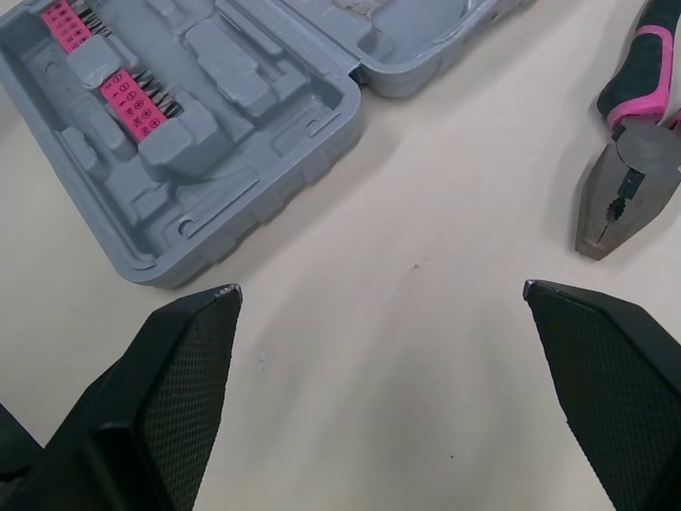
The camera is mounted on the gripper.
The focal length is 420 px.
the surface at (426, 54) distance from the surface at (163, 471): 16.8 cm
the surface at (96, 190) distance from lens: 18.3 cm
the surface at (435, 86) depth: 18.5 cm
farther target (the surface at (163, 471), the surface at (426, 54)): the surface at (426, 54)
depth reading for the surface at (363, 161): 17.8 cm
the surface at (446, 48) z-depth: 17.3 cm
